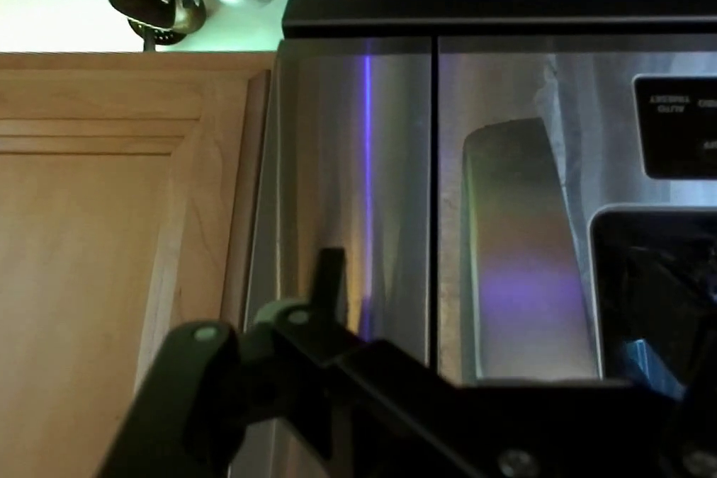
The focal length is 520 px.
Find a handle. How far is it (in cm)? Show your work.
Position in the image: (526, 251)
Edge pixels: (469, 261), (572, 245)
Span in the image = sqrt((572 - 469)^2 + (261 - 245)^2) = 104 px
Real span ≈ 4.0 cm
Depth = focal length * real span / span in the image = 520 * 4.0 / 104 = 20.0 cm
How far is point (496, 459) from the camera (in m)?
0.069
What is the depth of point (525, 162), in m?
0.214
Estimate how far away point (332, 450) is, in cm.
10.2
